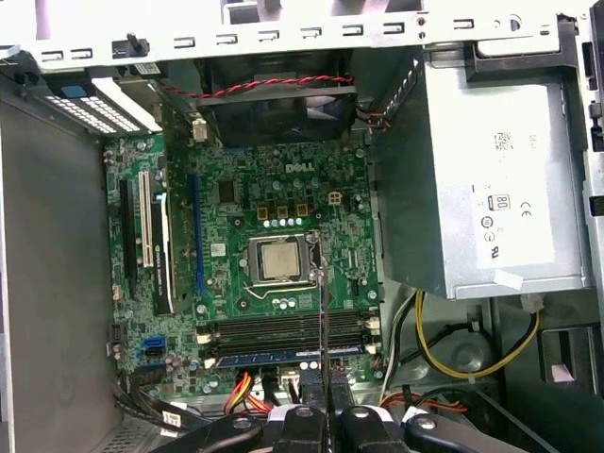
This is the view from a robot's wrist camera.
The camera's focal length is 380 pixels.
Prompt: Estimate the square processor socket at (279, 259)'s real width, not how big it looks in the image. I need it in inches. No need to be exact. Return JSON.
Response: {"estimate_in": 2}

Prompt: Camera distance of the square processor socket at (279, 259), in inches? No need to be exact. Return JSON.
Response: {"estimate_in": 13}

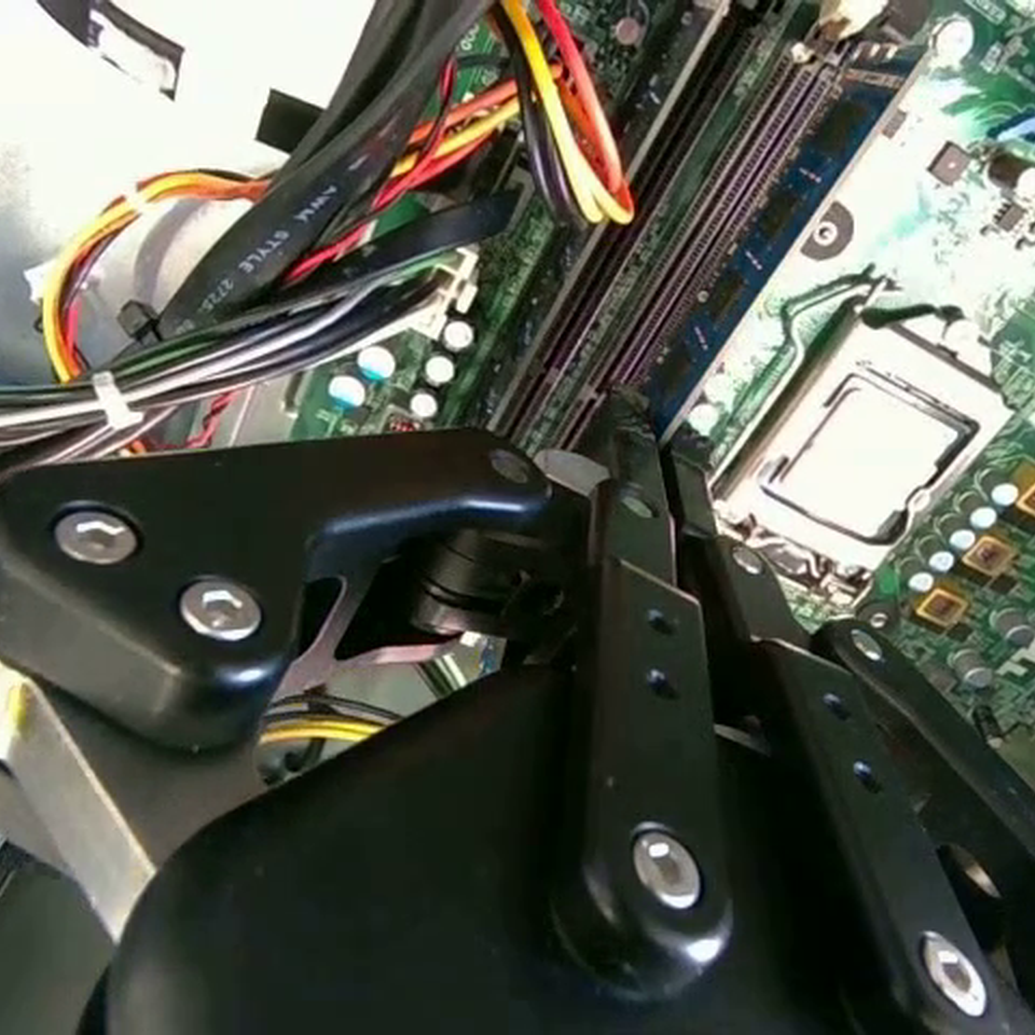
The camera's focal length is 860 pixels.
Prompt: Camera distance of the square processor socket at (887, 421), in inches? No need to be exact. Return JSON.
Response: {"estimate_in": 7}

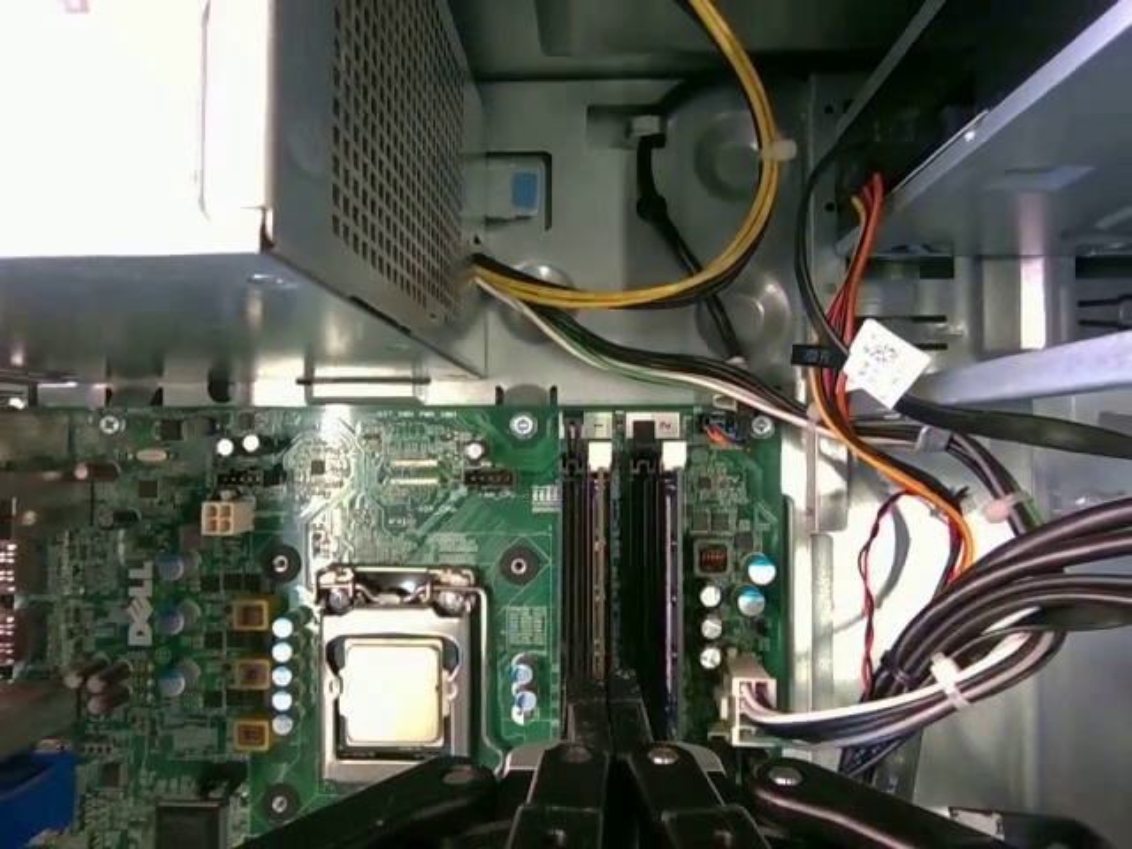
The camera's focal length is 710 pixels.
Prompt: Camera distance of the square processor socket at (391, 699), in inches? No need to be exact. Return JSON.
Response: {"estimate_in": 8}

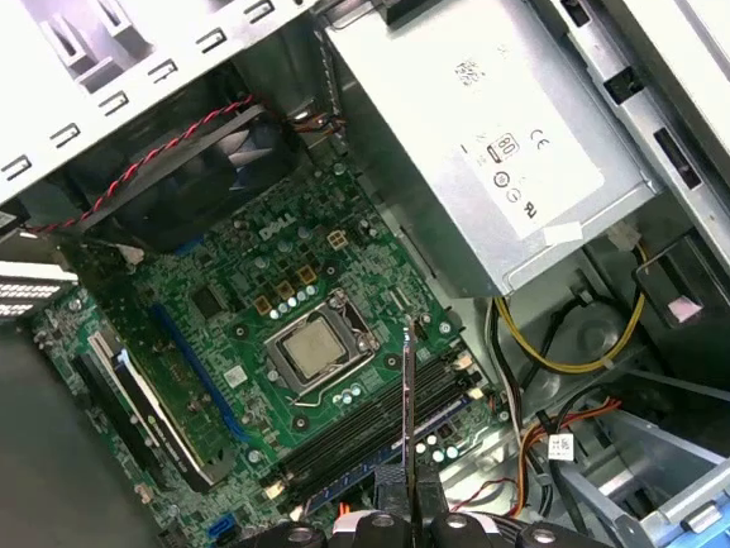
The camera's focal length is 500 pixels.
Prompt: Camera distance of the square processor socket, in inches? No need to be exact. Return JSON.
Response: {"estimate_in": 13}

